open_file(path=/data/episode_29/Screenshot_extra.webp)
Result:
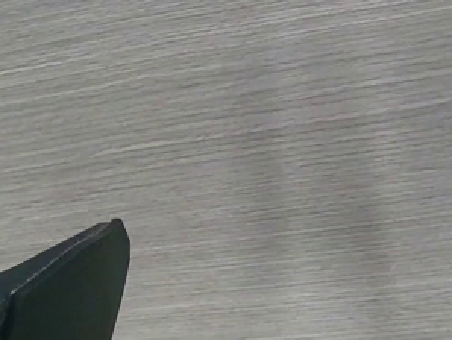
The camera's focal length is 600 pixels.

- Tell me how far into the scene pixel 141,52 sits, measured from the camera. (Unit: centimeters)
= 31.8
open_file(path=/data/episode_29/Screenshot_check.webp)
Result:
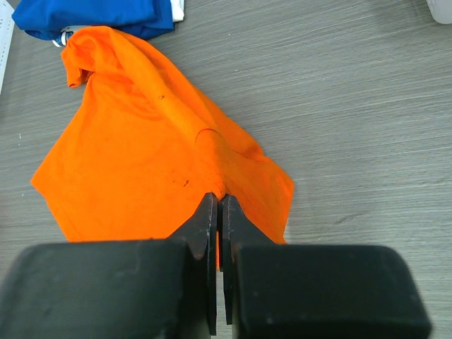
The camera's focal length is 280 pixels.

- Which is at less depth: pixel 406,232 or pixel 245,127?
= pixel 406,232
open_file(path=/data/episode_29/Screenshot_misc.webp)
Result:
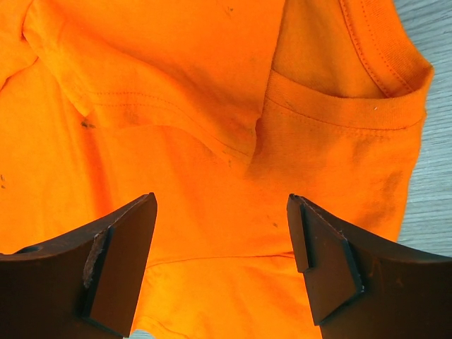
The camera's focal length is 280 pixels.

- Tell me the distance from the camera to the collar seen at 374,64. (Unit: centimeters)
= 14.5
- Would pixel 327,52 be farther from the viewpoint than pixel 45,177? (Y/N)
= N
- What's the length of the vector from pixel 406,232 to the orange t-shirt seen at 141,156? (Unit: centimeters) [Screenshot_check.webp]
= 36.1
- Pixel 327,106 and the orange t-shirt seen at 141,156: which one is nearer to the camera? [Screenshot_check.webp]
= pixel 327,106
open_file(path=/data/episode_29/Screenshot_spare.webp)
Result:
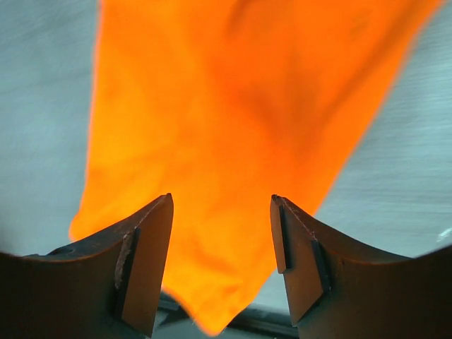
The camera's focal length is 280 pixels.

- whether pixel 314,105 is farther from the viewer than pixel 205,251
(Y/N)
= N
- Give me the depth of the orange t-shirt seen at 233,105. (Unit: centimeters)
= 18.6
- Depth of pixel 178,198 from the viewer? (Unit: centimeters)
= 23.7
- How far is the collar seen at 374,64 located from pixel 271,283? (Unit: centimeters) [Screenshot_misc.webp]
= 15.9
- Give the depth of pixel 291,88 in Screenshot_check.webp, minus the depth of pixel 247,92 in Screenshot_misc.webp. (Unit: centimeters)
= 20.3
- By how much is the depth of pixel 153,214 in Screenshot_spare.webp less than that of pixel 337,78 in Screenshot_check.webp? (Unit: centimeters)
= 24.0
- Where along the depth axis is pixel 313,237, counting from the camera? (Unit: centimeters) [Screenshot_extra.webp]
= 28.8
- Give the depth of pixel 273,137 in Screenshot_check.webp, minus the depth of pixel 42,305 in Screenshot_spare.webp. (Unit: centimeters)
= 31.5
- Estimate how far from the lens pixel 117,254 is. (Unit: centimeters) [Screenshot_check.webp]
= 3.4
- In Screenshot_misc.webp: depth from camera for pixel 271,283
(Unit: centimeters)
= 20.4
